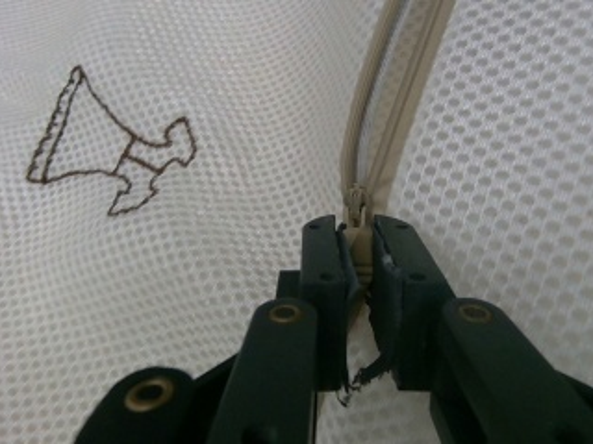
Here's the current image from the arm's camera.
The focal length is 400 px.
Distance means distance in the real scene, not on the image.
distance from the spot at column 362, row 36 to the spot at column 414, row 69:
0.034 metres
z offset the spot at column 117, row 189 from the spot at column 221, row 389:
0.100 metres
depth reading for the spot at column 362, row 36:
0.137 metres
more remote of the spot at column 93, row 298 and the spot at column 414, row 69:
The spot at column 93, row 298
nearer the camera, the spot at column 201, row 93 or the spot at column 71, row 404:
The spot at column 71, row 404
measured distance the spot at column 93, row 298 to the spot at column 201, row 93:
0.093 metres
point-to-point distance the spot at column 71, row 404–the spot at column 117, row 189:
0.079 metres
